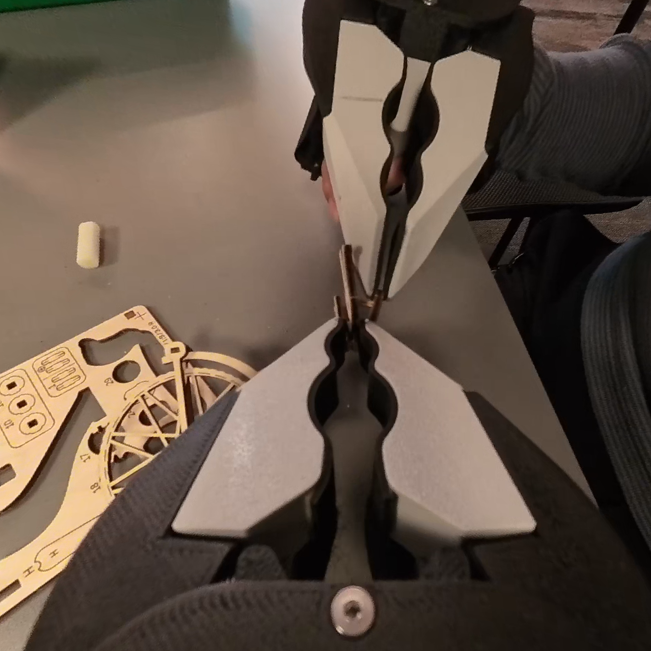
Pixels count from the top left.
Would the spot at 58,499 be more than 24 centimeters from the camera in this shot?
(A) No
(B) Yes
(A) No
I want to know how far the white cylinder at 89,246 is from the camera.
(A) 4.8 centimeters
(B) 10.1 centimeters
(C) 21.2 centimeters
(C) 21.2 centimeters
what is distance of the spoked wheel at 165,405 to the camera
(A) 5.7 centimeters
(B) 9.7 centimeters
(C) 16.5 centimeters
(C) 16.5 centimeters
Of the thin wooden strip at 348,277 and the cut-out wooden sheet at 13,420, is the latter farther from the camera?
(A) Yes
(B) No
(A) Yes
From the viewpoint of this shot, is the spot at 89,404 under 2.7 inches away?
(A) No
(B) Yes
(A) No
